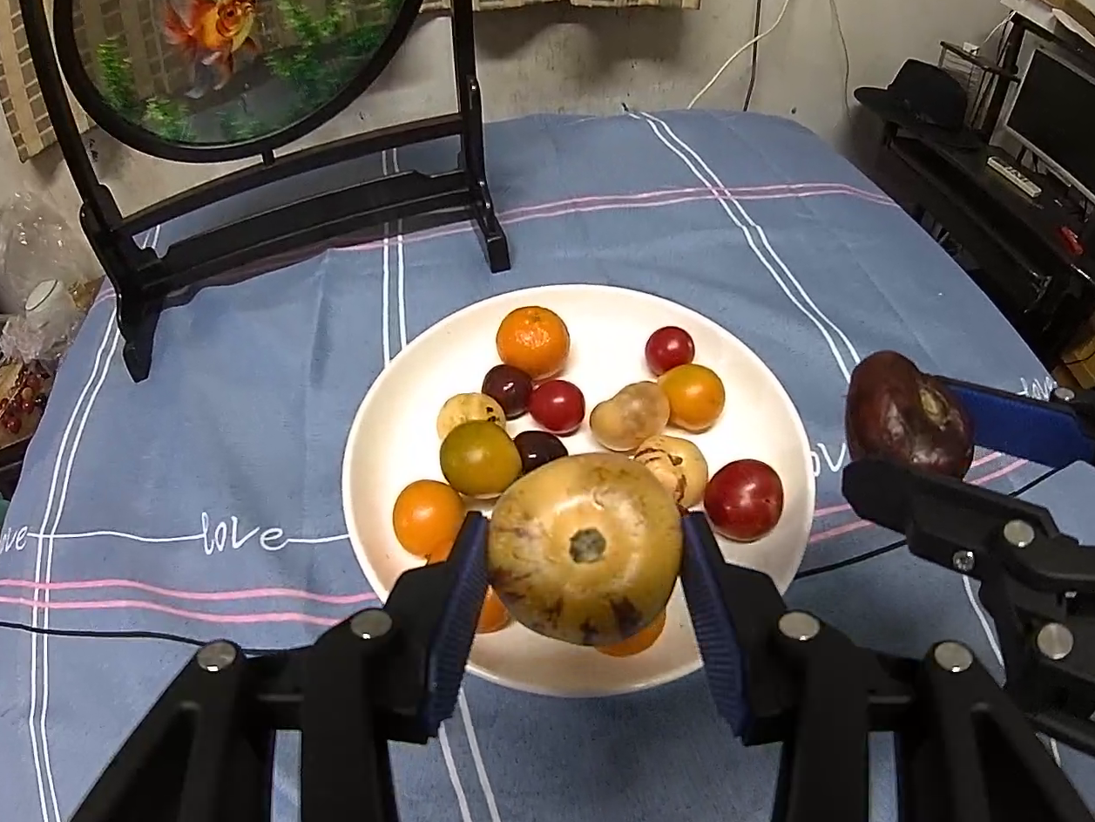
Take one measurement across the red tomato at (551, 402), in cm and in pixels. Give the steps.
Real span ≈ 3.2 cm
Opposite edges: (532, 393), (583, 418)
Span in the image = √((583 − 532)² + (418 − 393)²) = 57 px
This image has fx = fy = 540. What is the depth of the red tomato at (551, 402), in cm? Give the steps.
Distance from the camera = focal length × real span ÷ span in the image = 540 × 3.2 ÷ 57 = 30.3 cm
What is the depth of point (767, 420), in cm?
30.4
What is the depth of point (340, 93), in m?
0.332
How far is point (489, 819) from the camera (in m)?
0.182
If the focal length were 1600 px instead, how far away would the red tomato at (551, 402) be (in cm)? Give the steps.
Distance from the camera = focal length × real span ÷ span in the image = 1600 × 3.2 ÷ 57 = 89.8 cm
